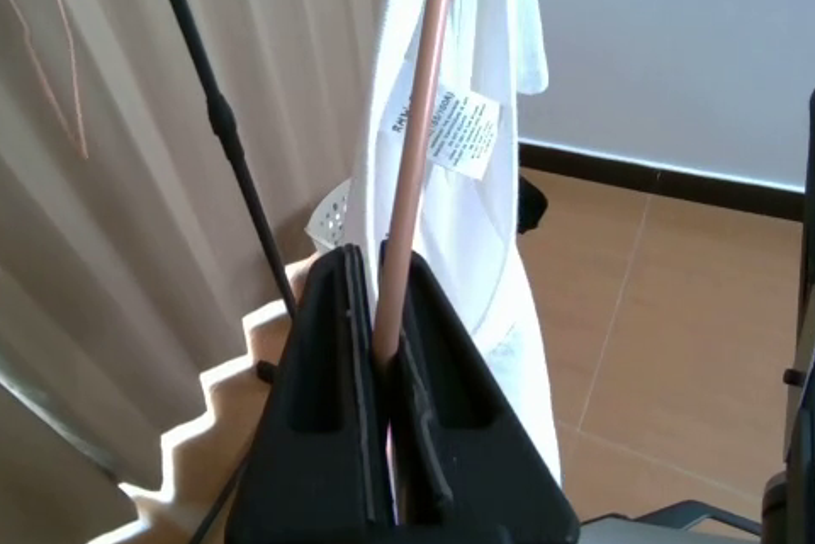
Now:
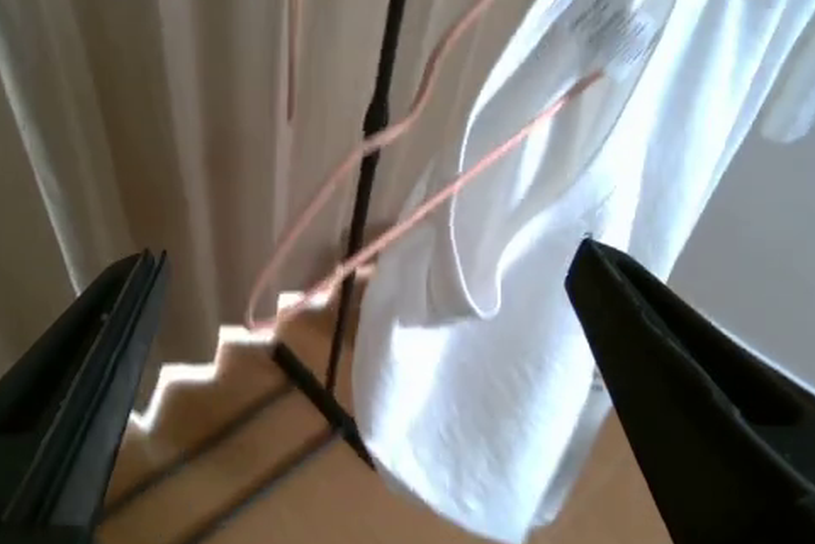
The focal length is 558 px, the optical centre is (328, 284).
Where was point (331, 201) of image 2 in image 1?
[242, 208]
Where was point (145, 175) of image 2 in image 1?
[40, 266]
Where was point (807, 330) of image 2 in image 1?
[727, 130]
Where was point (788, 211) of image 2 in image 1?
[661, 29]
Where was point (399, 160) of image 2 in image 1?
[289, 142]
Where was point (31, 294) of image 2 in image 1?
out of view
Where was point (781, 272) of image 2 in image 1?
[681, 88]
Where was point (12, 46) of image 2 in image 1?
out of view
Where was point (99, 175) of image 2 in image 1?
out of view
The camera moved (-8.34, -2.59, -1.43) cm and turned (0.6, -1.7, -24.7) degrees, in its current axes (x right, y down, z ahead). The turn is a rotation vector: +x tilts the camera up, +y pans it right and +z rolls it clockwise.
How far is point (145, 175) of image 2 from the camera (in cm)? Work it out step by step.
Match in image 1: (40, 266)
Lens distortion: small
Corrected for the turn = (40, 266) rotated by (-0.6, 1.7, 24.7) degrees = (92, 159)
Shift in x = 92 - 145 = -53 px
Pixels from centre = 92 - 328 = -236 px
Depth = (focal length · move right - pixels from centre · move ahead) / shift = (558 · (-8.34) - (-236) · (-1.43)) / (-53) = (-4653.72 - 337.48) / (-53) = -4991.2 / (-53) = 94.2 cm
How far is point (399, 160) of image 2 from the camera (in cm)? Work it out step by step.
Match in image 1: (289, 142)
Lens distortion: small
Corrected for the turn = (289, 142) rotated by (-0.6, 1.7, 24.7) degrees = (367, 148)
Shift in x = 367 - 399 = -32 px
Pixels from centre = 367 - 328 = 39 px
Depth = (focal length · move right - pixels from centre · move ahead) / shift = (558 · (-8.34) - 39 · (-1.43)) / (-32) = (-4653.72 - (-55.77)) / (-32) = -4597.95 / (-32) = 143.7 cm
